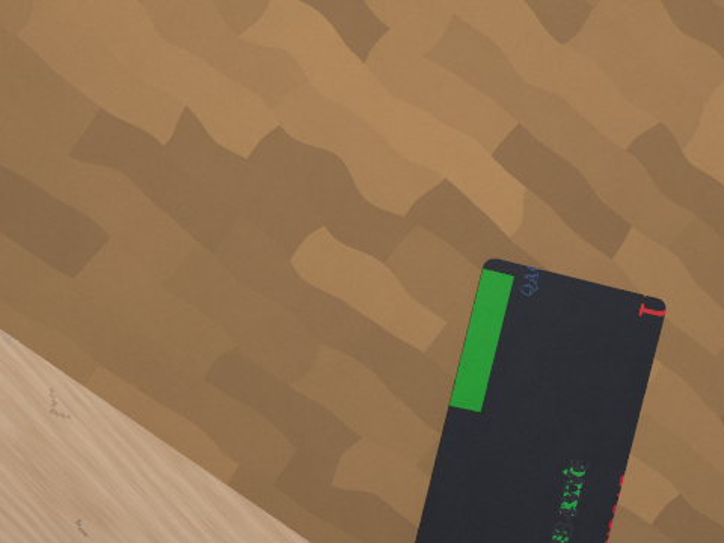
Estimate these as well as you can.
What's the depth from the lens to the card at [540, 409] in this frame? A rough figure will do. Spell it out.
six inches
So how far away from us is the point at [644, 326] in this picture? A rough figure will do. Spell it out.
six inches
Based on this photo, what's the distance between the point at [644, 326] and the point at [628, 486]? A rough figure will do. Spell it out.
two inches
